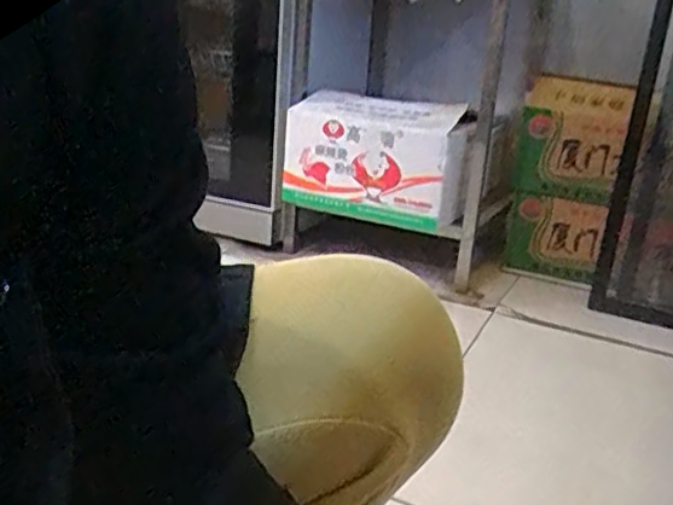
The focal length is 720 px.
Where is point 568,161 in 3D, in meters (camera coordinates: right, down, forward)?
(0.501, -0.197, 1.548)

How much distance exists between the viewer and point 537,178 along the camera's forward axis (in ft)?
5.100

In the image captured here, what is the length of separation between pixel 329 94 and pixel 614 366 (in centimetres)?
77.6

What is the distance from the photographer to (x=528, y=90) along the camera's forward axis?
5.431 feet

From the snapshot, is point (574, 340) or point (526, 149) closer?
point (574, 340)

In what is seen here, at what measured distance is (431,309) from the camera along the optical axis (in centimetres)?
42.1

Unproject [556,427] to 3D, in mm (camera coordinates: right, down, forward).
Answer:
(317, 252, 1034)

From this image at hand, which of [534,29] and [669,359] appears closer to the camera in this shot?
[669,359]

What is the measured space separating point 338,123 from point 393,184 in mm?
161

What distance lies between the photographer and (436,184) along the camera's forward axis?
1.334 m

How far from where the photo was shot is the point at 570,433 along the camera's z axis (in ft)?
3.337

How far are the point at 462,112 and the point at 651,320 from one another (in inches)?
21.29

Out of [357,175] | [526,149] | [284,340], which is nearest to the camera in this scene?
[284,340]

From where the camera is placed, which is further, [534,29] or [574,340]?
[534,29]

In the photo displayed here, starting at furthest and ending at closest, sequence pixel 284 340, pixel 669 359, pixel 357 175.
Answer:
pixel 357 175 > pixel 669 359 > pixel 284 340

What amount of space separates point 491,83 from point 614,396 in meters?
0.733

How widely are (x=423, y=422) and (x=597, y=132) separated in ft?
4.014

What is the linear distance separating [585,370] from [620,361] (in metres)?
0.063

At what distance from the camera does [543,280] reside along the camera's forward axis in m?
1.593

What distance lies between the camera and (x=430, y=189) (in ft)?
4.418

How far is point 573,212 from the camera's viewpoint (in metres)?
1.482

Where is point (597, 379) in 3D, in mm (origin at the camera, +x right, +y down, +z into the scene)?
(411, 201, 1129)

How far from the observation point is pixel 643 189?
5.086 ft
